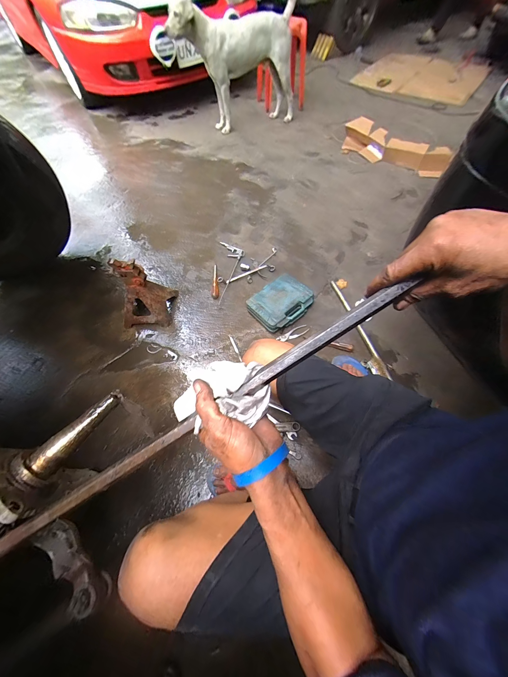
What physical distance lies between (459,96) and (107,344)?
2773 millimetres

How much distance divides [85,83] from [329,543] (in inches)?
110.12

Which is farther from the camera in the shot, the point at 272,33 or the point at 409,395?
the point at 272,33

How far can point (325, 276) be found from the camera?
3.550 ft

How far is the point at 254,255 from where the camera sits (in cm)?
116.2

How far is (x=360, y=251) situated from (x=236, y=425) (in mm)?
1123

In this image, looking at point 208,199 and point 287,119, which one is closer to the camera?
point 208,199

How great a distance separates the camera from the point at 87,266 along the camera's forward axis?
1.169 metres

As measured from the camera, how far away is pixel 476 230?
8.51 inches

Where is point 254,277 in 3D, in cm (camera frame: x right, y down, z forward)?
(0.1, -26.7, 108.5)

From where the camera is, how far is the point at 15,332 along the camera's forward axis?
3.313ft

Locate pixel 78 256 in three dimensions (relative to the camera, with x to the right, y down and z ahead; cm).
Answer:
(-86.9, -40.6, 121.6)

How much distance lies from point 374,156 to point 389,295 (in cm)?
163.2

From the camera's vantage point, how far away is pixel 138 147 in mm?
1617

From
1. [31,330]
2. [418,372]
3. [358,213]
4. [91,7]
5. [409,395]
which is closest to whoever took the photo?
[409,395]

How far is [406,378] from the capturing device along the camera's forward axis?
858 mm

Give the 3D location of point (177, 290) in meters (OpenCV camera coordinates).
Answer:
(-0.338, -0.212, 1.084)

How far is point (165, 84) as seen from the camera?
1684 mm

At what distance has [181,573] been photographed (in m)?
0.302

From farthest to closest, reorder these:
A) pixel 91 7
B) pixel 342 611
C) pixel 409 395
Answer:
1. pixel 91 7
2. pixel 409 395
3. pixel 342 611

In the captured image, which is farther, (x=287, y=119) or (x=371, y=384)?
(x=287, y=119)

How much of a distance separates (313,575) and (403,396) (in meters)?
0.324

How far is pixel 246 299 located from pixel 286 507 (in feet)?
2.845
